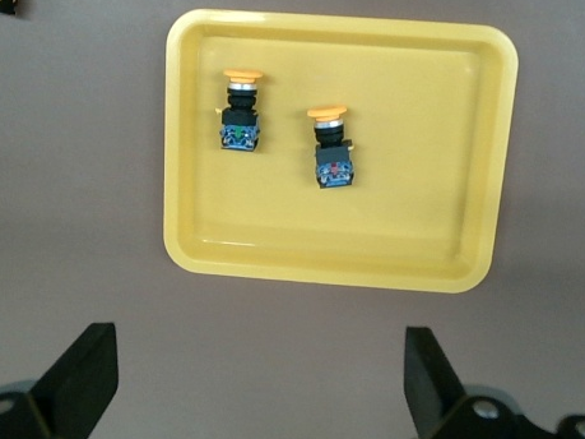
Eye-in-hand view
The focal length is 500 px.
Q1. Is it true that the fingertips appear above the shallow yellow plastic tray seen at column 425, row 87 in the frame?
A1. No

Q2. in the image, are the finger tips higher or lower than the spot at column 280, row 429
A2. Higher

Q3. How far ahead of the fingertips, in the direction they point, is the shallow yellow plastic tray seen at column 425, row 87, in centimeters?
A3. 33.9 cm

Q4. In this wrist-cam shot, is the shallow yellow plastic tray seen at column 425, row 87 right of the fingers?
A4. Yes

